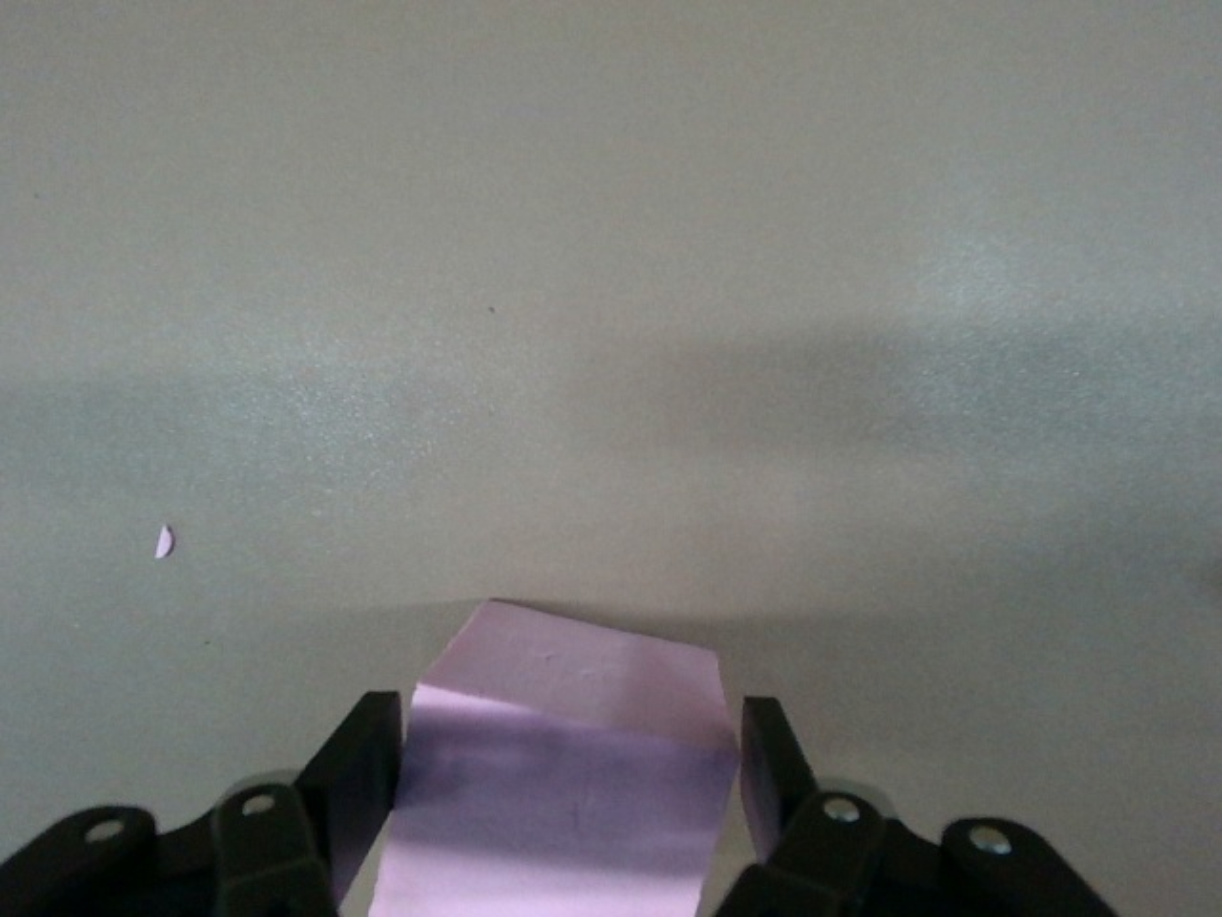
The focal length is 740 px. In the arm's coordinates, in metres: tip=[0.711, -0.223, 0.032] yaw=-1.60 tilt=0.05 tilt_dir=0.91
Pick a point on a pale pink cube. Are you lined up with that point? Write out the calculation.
Pale pink cube: at (562, 786)
Where the gripper would land: (570, 746)
Offset right in the picture ≈ 0.000 m
Offset up in the picture ≈ 0.000 m
Picture right, in the arm's axes = (cos(yaw), sin(yaw)) = (cos(-1.60), sin(-1.60)) = (-0.029, -1.000)
Picture up, in the arm's axes = (-sin(yaw), cos(yaw)) = (1.000, -0.029)
Move = offset right · picture right + offset up · picture up = 0.000 · (-0.029, -1.000) + 0.000 · (1.000, -0.029) = (0.000, 0.000) m
Target = tip + move = (0.711, -0.223) + (0.000, 0.000) = (0.711, -0.223) m
Distance to move = √(0.000² + 0.000²) = 0.000 m
Lined up (within 0.02 m)? 0.000 < 0.02, so yes
